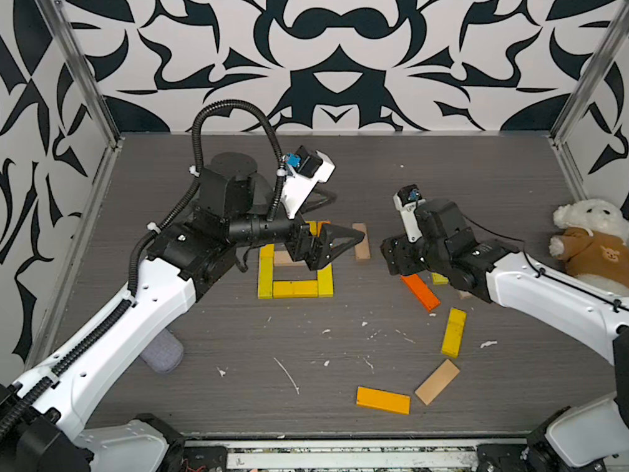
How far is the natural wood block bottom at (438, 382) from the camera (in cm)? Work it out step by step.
Actual span ≈ 8.9 cm
Opposite edges: (420, 399), (455, 365)
Span in the image = √((455 - 420)² + (399 - 365)²) = 49 px
Focal length ≈ 470 px
Depth = focal length · actual span / span in the image = 470 · 8.9 / 49 = 85.4 cm
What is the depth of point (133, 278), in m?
0.498
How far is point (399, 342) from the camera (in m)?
0.898
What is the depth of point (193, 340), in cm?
89.4
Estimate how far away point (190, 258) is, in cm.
53.2
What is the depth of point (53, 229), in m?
1.018
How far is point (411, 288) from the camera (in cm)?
95.6
